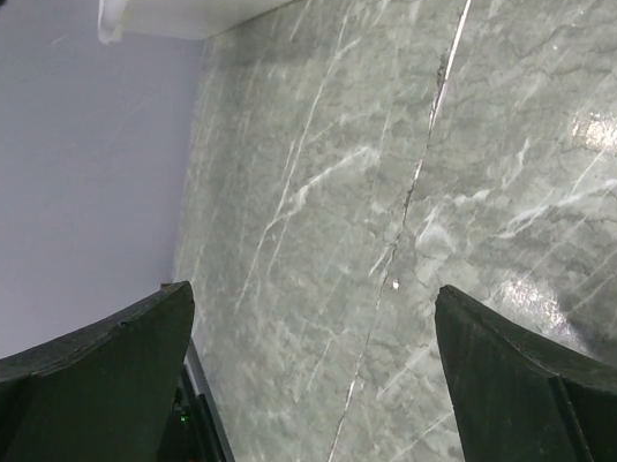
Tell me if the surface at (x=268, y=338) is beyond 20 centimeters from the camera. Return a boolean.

True

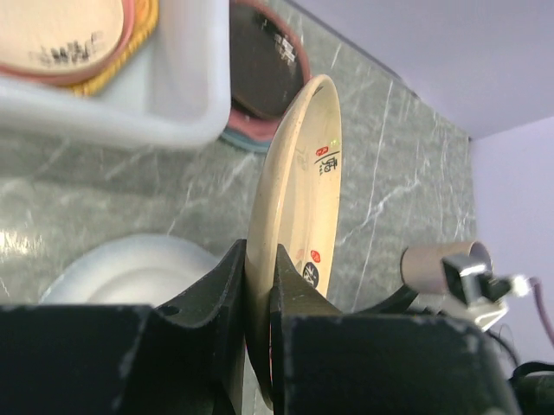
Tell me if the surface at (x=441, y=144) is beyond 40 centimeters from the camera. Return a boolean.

True

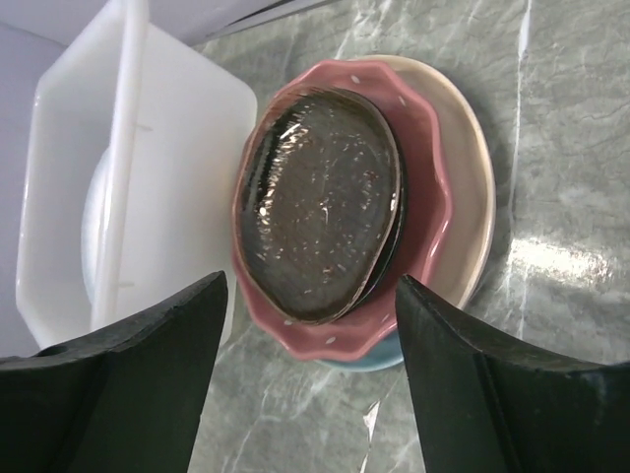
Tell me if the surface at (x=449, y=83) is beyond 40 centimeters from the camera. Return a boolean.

False

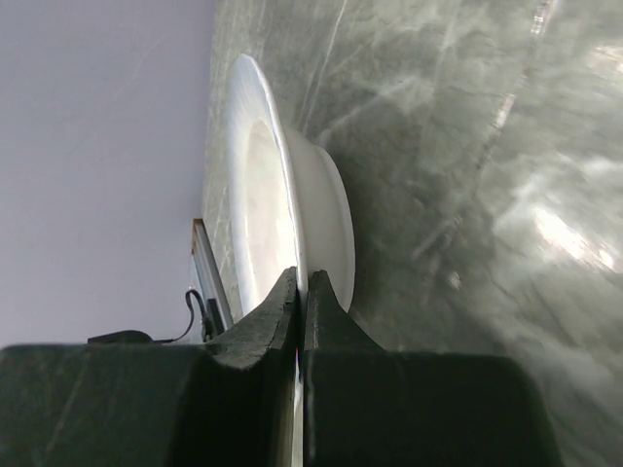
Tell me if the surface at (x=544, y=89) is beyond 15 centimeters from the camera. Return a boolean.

False

